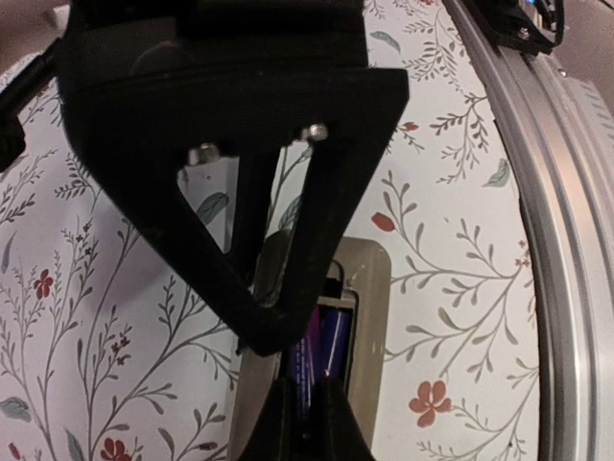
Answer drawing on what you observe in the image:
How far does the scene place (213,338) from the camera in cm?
12.0

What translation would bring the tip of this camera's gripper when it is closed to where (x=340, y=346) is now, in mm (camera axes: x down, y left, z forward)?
(-13, -11, 7)

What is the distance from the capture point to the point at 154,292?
0.13 m

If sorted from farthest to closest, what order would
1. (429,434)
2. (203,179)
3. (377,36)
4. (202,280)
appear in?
(377,36) → (203,179) → (429,434) → (202,280)

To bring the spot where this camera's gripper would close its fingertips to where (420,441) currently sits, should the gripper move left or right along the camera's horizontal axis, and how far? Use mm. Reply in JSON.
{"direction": "right", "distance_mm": 45}

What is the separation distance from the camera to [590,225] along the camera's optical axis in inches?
5.64

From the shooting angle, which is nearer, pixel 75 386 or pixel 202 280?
pixel 202 280

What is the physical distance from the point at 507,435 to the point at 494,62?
9.31 inches

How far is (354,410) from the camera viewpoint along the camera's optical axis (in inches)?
3.70

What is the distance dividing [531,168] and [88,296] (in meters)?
0.24

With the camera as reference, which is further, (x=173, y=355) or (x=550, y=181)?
(x=550, y=181)

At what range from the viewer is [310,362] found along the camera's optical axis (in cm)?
9.3

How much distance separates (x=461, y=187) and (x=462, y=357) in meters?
0.08

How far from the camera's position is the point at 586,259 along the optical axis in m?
0.14

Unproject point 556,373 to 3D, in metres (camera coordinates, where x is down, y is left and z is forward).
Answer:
(0.070, -0.121, 0.114)

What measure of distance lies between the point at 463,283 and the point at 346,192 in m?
0.09

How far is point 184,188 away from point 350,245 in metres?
0.08

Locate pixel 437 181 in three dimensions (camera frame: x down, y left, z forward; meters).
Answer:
(-0.022, -0.066, 0.151)

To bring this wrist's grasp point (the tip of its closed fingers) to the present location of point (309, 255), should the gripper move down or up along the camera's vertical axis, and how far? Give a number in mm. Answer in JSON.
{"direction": "up", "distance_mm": 45}

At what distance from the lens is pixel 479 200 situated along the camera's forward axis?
0.15 m

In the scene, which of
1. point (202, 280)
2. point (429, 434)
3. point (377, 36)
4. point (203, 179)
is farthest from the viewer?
point (377, 36)

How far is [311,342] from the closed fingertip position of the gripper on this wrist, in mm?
16

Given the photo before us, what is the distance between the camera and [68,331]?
4.62 inches

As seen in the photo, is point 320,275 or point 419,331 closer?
point 320,275

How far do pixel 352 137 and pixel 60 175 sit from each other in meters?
0.17

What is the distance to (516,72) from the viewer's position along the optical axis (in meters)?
0.19

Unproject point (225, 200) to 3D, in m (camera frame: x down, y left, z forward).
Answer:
(-0.012, 0.036, 0.145)
